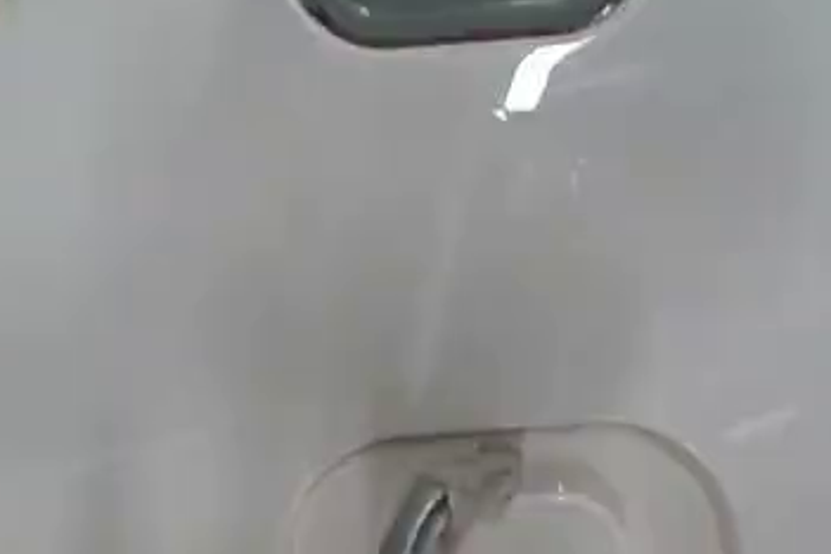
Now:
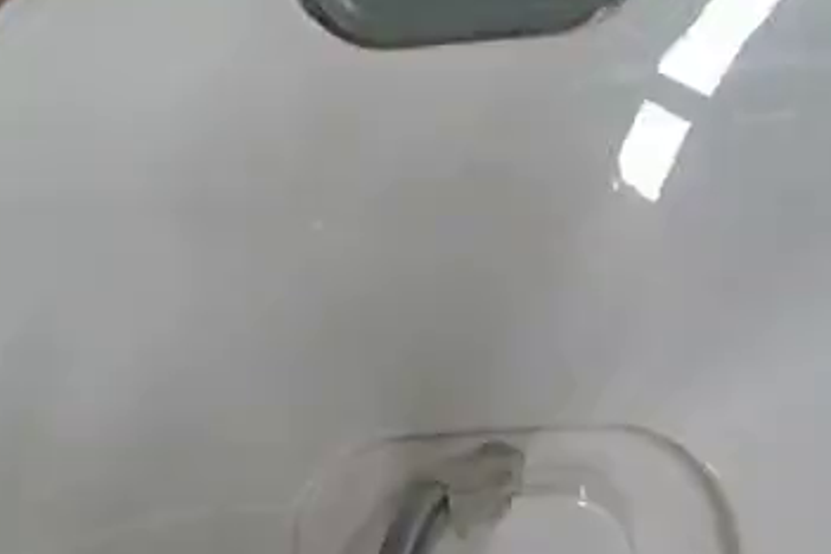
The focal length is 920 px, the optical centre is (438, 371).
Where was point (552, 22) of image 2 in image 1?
moved
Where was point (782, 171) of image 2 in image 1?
out of view
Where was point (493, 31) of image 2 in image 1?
moved
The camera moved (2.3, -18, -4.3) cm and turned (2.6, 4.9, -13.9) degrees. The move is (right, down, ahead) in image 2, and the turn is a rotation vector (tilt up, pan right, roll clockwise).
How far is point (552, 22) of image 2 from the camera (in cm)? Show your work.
Same point in image 1: it moved, so can't triangulate
Depth by eye ≈ 15.6 cm
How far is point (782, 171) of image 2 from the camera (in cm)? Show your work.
Same point in image 1: out of view, so can't triangulate
Depth by eye ≈ 16.1 cm
